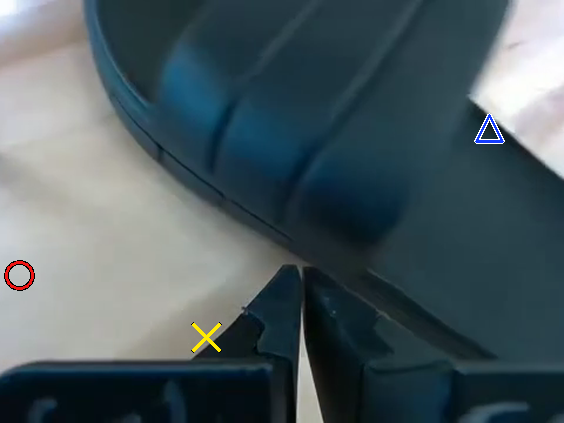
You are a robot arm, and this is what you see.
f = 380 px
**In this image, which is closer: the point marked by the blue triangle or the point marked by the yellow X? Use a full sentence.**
Pretty sure it's the point marked by the yellow X.

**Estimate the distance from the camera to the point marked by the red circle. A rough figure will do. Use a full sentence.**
The camera is 11 centimeters from the point marked by the red circle.

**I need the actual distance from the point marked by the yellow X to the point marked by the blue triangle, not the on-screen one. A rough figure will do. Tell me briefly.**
I'd say 17 centimeters.

